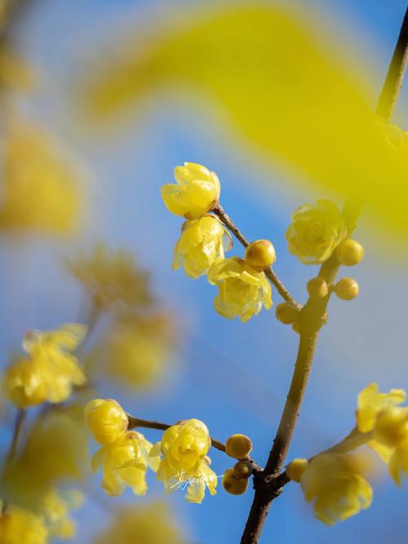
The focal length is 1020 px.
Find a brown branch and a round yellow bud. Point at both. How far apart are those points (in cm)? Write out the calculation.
Brown branch: at (246, 244), depth ≈ 32.5 cm
Round yellow bud: at (105, 420), depth ≈ 33.7 cm
Gap in the image plane ≈ 7.4 cm
Depth gap = 33.7 − 32.5 = 1.2 cm
Straight-line distance = √(gap in the image plane² + depth gap²) = √(7.4² + 1.2²) = 7.5 cm
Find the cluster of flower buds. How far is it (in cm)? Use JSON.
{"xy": [214, 246], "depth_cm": 33.3}
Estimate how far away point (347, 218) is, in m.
0.30
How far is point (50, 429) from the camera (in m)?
0.43
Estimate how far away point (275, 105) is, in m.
0.30
